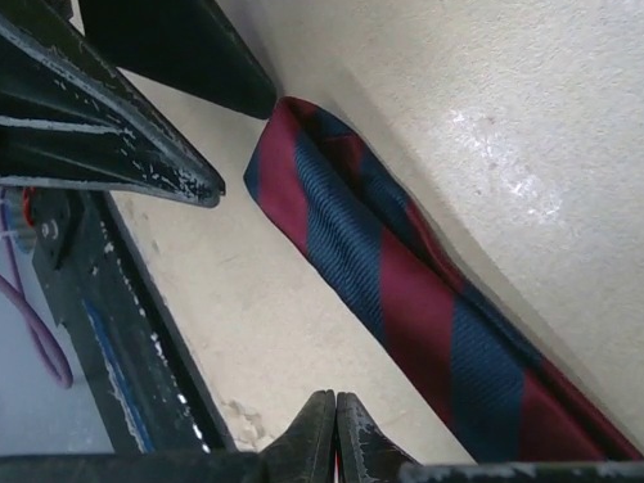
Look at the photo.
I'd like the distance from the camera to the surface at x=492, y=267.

15.9 cm.

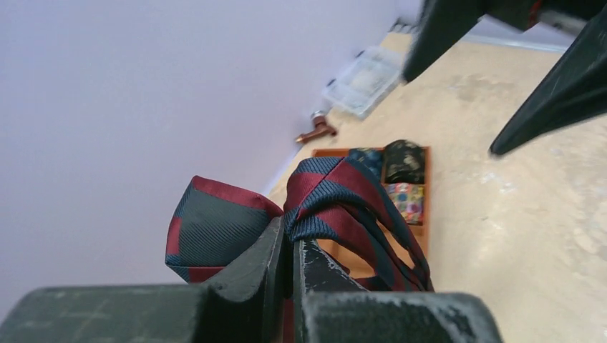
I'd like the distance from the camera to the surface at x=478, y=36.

80.7 cm.

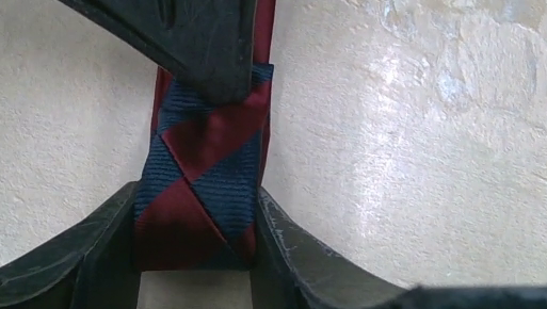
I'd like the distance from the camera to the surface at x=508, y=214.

16.9 cm.

